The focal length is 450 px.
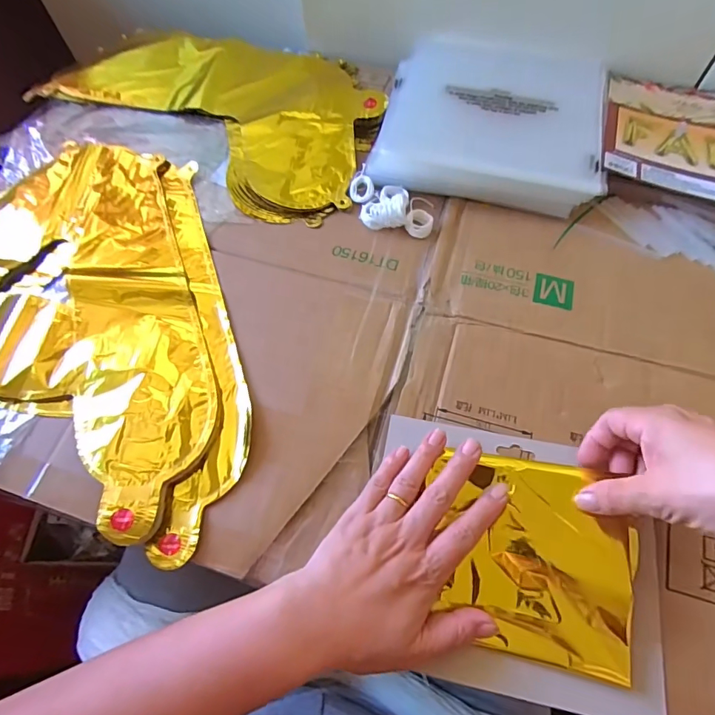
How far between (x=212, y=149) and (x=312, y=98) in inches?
5.37

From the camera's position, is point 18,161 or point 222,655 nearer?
point 222,655

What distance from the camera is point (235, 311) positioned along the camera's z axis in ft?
1.311

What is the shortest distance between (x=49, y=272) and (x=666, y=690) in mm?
584

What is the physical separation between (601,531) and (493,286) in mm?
212

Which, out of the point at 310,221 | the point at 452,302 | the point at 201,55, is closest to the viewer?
the point at 452,302

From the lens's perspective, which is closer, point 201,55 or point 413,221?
point 413,221

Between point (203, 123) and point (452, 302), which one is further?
point (203, 123)

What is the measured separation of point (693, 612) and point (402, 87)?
54.6cm

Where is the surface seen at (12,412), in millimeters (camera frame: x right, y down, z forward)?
(-287, 46, 375)

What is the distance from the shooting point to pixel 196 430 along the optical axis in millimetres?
348

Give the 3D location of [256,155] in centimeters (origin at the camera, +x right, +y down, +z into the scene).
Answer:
(-11.0, -22.1, 49.0)

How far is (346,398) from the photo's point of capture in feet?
1.187

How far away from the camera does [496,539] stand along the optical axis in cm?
30.8

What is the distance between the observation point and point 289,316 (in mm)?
395

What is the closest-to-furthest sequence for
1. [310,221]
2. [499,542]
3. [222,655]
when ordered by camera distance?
[222,655] < [499,542] < [310,221]

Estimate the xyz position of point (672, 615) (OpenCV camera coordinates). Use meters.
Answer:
(0.205, 0.168, 0.293)

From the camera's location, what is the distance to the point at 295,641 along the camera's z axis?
0.816 feet

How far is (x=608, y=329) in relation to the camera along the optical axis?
15.02 inches

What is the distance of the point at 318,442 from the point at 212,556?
4.24 inches

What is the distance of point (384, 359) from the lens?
37.8cm

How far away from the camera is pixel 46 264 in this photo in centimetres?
43.5

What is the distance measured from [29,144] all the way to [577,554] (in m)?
0.681
